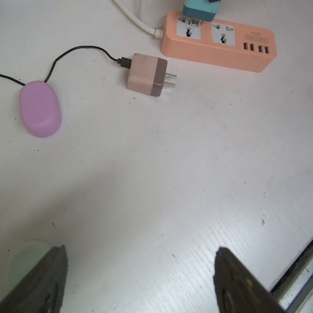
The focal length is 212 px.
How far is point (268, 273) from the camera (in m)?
0.229
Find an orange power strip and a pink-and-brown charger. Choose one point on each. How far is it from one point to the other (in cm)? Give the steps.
Orange power strip: pixel (219, 51), depth ≈ 28.4 cm
Pink-and-brown charger: pixel (146, 76), depth ≈ 26.0 cm
Difference in the image plane ≈ 10.6 cm
Depth difference = 28.4 - 26.0 = 2.4 cm
Straight-line distance = sqrt(difference in the image plane^2 + depth difference^2) = sqrt(10.6^2 + 2.4^2) = 10.9 cm
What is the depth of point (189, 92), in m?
0.289
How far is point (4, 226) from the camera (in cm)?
21.2
